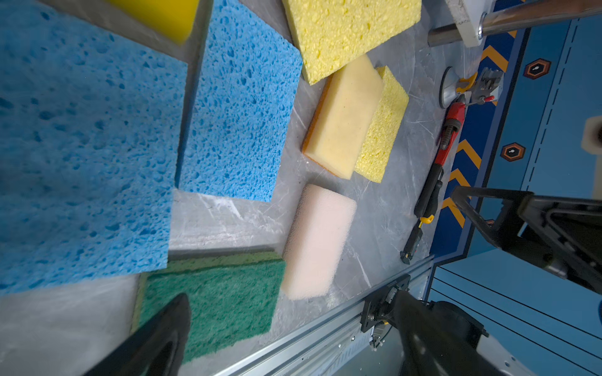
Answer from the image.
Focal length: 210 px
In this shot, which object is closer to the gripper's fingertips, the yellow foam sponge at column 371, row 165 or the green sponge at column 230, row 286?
the green sponge
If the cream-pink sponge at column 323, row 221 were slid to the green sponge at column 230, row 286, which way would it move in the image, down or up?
down
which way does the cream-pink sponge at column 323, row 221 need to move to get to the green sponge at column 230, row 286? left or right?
left
